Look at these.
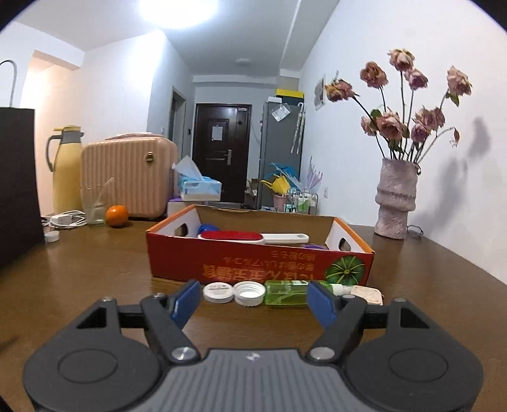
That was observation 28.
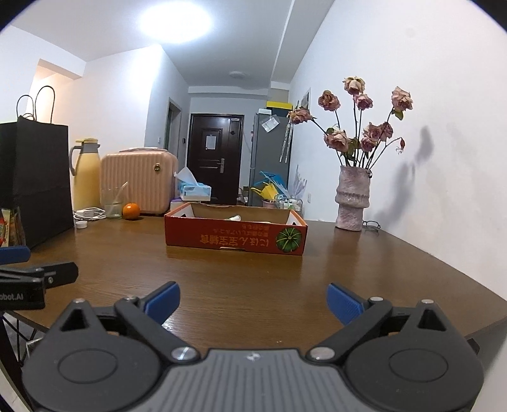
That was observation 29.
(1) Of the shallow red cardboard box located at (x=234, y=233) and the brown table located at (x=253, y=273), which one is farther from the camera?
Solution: The shallow red cardboard box
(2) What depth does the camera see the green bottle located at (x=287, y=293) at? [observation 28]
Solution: 27.7 cm
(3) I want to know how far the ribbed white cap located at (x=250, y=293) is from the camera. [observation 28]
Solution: 28.7 cm
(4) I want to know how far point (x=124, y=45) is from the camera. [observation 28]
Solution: 206.6 cm
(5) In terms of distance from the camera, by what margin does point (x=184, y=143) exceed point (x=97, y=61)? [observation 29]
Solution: 229.9 cm
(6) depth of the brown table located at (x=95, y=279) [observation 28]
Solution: 29.3 cm
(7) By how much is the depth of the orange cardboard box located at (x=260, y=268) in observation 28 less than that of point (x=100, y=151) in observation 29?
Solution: 227.2 cm
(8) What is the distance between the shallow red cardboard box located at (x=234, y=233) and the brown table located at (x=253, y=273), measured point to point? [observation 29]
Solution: 12.0 cm
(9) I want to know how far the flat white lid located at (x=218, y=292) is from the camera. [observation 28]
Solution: 29.3 cm
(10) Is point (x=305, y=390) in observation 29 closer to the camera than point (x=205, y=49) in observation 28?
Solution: Yes
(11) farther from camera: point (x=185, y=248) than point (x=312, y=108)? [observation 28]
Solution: No
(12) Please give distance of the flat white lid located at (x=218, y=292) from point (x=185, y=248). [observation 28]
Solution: 7.3 cm
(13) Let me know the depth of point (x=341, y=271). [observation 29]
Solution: 44.9 cm
